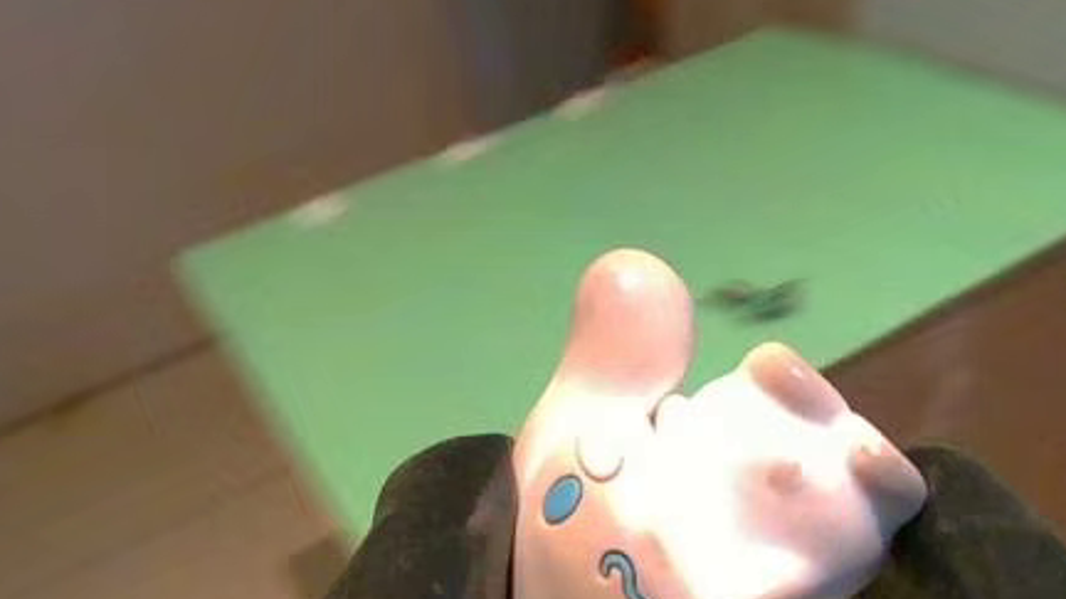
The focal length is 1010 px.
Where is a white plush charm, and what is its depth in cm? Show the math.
Location: (716, 513)
Endpoints: (516, 537), (883, 560)
Size in pixels = sqrt((883 - 516)^2 + (560 - 537)^2) = 368 px
True size ≈ 3.0 cm
Distance from the camera = focal length * true size / size in pixels = 1010 * 3.0 / 368 = 8.2 cm
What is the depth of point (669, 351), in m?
0.087
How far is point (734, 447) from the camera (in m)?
0.081
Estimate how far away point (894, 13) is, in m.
0.802
